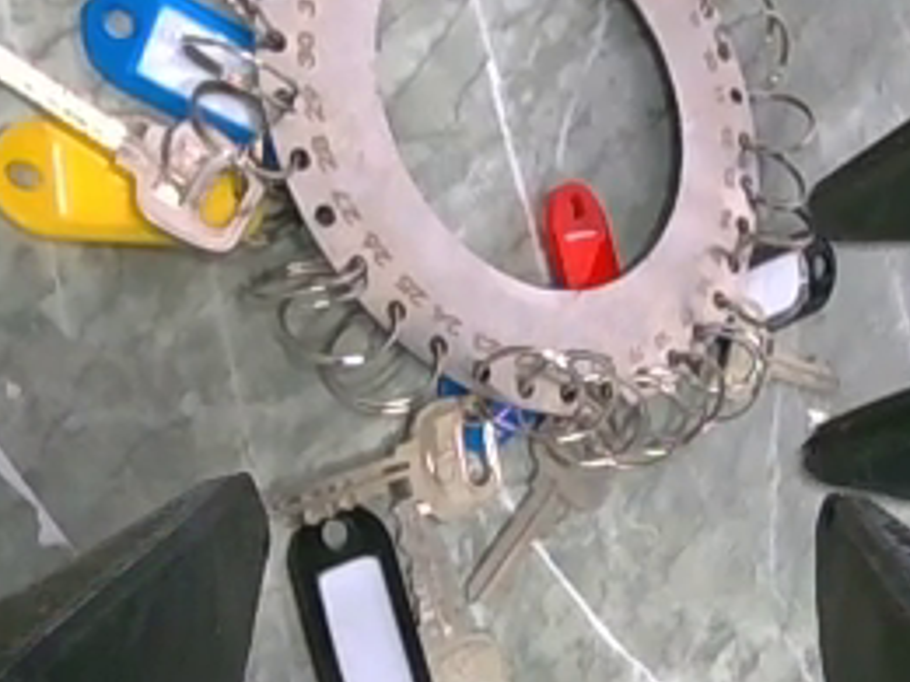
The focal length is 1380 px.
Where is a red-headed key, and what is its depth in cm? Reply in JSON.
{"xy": [579, 243], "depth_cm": 30.6}
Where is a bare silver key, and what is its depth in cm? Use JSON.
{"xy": [565, 487], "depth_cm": 30.2}
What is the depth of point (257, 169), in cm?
25.8
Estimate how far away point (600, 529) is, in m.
0.307
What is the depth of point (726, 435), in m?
0.337
